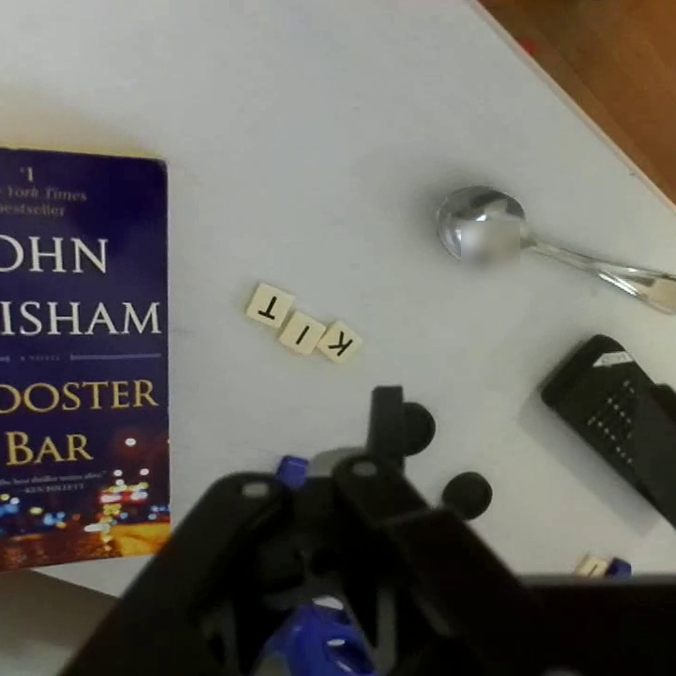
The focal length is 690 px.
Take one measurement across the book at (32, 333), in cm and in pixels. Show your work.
Actual size ≈ 18.5 cm
Opposite edges: (12, 149), (59, 563)
Size in the image = √((59 - 12)² + (563 - 149)²) = 417 px
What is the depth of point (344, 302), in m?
0.353
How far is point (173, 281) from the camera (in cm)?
32.2
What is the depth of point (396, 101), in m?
0.328
